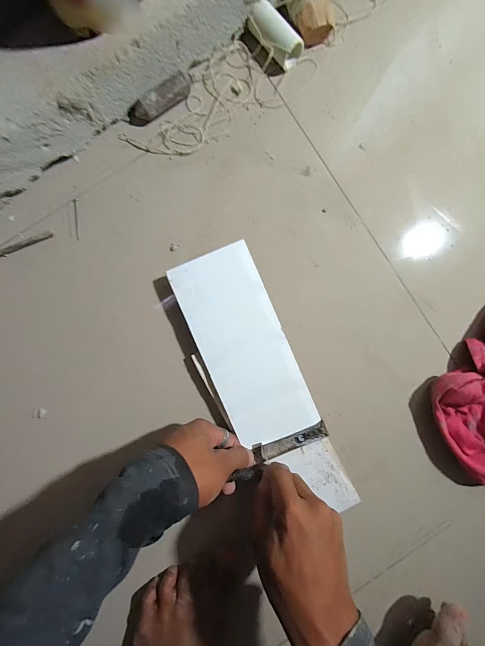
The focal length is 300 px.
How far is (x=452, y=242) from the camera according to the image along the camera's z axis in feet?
1.228

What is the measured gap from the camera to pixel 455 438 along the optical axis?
0.359 m

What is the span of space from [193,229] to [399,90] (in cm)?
31.1

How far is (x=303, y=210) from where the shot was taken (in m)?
0.369

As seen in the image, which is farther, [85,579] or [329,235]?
[329,235]

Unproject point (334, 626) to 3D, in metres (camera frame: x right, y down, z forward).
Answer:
(0.073, 0.241, 0.236)

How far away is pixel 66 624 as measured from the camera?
199 millimetres

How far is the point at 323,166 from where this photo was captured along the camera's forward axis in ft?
1.211

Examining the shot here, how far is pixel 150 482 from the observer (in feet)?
0.774

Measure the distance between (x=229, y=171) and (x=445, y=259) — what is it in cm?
29.3

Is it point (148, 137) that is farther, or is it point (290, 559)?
point (148, 137)

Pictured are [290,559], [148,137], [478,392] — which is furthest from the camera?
[148,137]

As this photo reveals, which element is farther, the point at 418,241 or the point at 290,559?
the point at 418,241

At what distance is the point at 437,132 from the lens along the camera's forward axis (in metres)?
0.371

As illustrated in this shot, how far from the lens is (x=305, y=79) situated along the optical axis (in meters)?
0.368

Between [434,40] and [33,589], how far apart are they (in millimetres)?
665

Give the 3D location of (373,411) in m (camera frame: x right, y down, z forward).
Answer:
(0.165, 0.111, 0.373)

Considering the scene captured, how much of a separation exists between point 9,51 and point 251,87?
0.249 metres

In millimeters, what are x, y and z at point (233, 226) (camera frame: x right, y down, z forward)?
(-11, -119, 367)

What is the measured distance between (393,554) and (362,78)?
0.598 m

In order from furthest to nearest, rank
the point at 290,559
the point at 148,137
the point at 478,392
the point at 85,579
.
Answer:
the point at 148,137 → the point at 478,392 → the point at 290,559 → the point at 85,579

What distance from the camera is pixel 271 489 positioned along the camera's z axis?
0.292 m

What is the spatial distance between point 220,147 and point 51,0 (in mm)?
186
